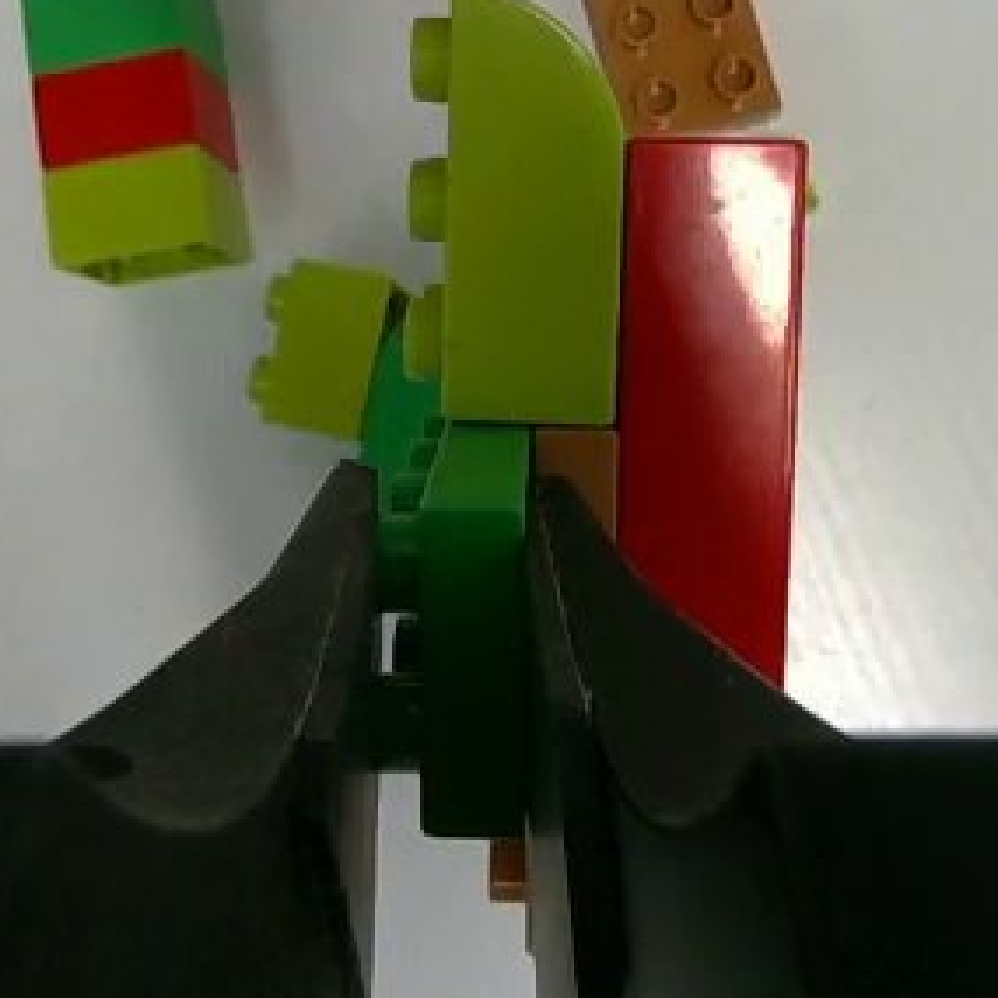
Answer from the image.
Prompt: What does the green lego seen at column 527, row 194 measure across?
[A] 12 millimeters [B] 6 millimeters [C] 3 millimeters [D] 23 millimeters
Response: D

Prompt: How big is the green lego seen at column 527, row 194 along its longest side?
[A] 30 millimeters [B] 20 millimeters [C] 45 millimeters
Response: C

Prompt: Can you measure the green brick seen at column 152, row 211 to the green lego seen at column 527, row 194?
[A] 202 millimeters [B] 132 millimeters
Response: B

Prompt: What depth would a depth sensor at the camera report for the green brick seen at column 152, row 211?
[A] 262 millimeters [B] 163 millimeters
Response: A

